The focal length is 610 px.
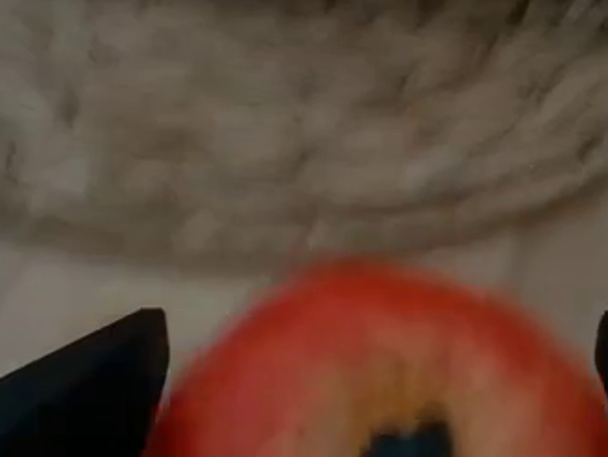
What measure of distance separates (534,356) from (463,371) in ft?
0.035

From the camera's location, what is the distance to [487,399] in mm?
75

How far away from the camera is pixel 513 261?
0.157 meters

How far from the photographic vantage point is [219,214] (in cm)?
16.2

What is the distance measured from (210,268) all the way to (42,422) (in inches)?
3.56

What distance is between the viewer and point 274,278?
0.157 meters

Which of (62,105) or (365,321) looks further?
(62,105)

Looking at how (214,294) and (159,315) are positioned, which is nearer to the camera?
(159,315)

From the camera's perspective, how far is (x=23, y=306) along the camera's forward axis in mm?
154

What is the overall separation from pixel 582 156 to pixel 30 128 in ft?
0.514

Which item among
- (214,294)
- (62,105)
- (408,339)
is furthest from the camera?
(62,105)

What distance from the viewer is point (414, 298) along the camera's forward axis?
8.6 cm

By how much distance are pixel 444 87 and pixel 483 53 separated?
0.79 inches

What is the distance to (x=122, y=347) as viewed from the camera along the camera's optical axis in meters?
0.089

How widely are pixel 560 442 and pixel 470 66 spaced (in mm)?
138

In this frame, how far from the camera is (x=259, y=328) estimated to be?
0.281ft

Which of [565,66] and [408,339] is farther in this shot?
[565,66]

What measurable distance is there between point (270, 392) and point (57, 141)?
0.124 meters

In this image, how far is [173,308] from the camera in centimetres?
15.3

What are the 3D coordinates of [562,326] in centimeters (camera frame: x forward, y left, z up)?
(14.6, -6.4, -2.4)

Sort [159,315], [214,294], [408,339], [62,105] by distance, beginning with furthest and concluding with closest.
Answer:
[62,105]
[214,294]
[159,315]
[408,339]

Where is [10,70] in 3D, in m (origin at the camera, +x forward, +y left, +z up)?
(0.190, 0.089, 0.048)

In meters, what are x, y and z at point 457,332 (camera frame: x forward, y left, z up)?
(0.081, -0.021, -0.014)
